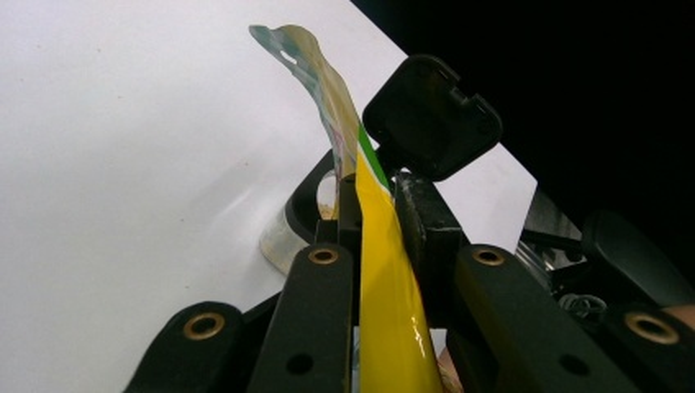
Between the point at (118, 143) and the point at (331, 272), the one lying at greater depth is the point at (118, 143).
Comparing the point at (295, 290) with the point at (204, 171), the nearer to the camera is the point at (295, 290).
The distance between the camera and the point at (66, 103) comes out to 0.252m.
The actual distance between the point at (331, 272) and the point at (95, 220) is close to 0.227m.
